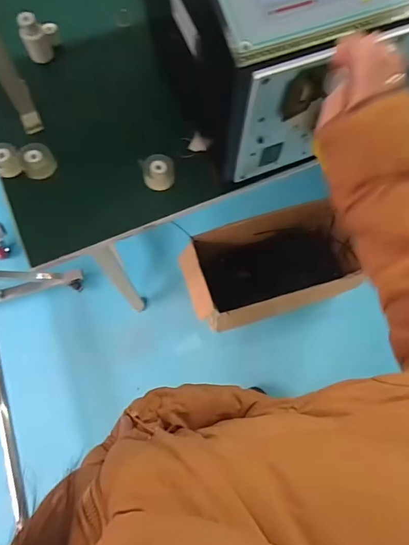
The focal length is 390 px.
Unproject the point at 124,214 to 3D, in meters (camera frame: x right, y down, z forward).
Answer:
(-0.182, -0.133, 0.885)

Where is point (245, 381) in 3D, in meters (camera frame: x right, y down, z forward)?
(0.143, 0.378, 1.342)

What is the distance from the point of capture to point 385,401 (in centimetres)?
26.2

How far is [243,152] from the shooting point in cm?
61.2

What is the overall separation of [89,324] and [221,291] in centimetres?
48.2

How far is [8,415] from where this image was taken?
112.0 cm

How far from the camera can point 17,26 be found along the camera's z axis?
0.74 metres

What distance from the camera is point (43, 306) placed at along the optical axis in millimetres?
1311

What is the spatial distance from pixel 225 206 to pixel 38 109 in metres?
0.59

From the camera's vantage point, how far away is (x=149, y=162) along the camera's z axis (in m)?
0.69

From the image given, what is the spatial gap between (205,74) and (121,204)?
38.3 cm

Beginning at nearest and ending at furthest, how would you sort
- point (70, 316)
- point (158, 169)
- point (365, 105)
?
point (365, 105) → point (158, 169) → point (70, 316)

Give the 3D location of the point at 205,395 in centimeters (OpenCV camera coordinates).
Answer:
(0.1, 12.1, 38.0)

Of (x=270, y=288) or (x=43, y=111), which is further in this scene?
(x=270, y=288)

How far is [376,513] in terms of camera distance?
0.556 feet

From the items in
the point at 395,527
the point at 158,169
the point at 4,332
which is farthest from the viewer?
the point at 4,332

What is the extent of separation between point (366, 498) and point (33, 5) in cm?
97.1

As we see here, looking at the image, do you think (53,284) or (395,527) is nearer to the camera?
(395,527)

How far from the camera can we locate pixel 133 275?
4.579 feet

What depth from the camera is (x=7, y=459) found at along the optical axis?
1059mm

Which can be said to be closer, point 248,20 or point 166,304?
point 248,20

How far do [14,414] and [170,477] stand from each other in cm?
110.1

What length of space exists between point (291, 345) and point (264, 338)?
0.324 ft
